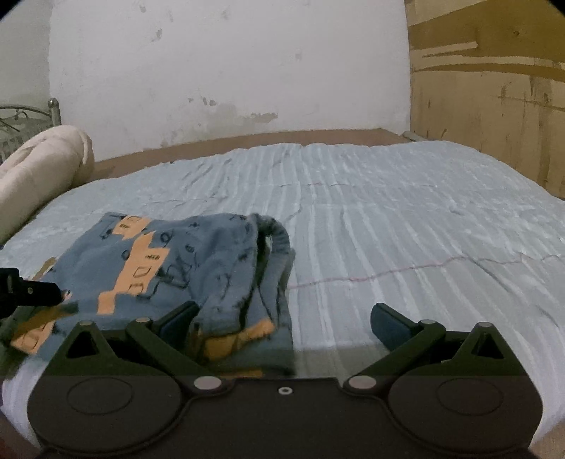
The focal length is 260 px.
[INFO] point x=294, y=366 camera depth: 12.4 centimetres
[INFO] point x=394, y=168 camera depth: 41.0 centimetres
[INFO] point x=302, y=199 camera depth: 32.5 centimetres
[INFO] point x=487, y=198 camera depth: 30.1 centimetres
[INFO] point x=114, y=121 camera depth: 127.3 centimetres
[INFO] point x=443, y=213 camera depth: 27.0 centimetres
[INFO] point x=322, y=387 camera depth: 5.4 centimetres
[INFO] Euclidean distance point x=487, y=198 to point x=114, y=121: 182.2 centimetres
